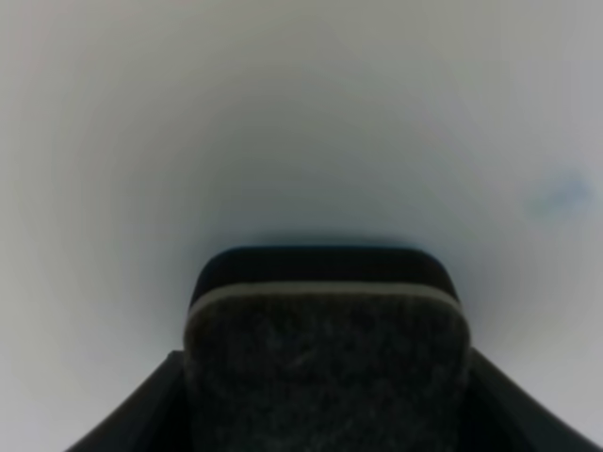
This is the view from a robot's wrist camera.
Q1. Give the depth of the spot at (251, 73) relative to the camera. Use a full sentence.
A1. Along the camera's viewing axis, the spot at (251, 73) is 10.7 cm out.

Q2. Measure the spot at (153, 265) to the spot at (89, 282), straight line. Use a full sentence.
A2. A string stretched from the spot at (153, 265) to the spot at (89, 282) would measure 1.6 cm.

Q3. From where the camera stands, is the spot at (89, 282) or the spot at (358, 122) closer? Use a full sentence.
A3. Of the spot at (89, 282) and the spot at (358, 122), nearest the camera position is the spot at (358, 122).

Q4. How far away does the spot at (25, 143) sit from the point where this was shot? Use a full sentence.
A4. From the viewpoint of this photo, the spot at (25, 143) is 12.0 cm away.

